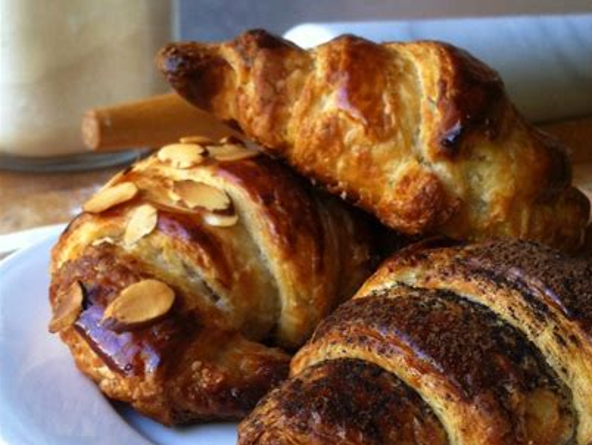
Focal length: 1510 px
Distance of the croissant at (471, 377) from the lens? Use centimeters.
approx. 39.7 cm
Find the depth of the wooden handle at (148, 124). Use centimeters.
approx. 67.0 cm
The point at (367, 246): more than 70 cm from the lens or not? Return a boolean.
false
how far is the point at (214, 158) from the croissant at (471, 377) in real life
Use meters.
approx. 0.138 m
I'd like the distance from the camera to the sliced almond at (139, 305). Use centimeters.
approx. 44.4 cm
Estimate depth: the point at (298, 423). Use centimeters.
approx. 39.2 cm
